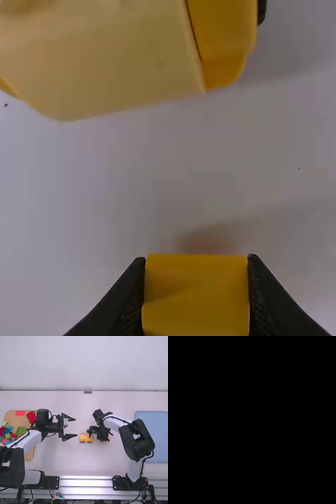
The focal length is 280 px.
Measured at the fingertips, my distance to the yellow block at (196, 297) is 12 mm.
